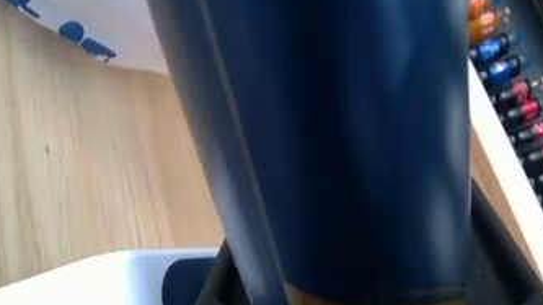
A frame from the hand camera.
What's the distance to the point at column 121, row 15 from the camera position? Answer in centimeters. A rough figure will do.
~20cm.
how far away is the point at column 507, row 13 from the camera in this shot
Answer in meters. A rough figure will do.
~1.85m.
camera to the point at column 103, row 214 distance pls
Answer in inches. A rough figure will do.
~8in.
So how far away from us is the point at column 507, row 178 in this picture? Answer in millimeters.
~374mm.
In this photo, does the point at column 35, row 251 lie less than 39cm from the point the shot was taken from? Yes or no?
Yes.
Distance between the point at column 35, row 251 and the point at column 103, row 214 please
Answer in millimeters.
~38mm.
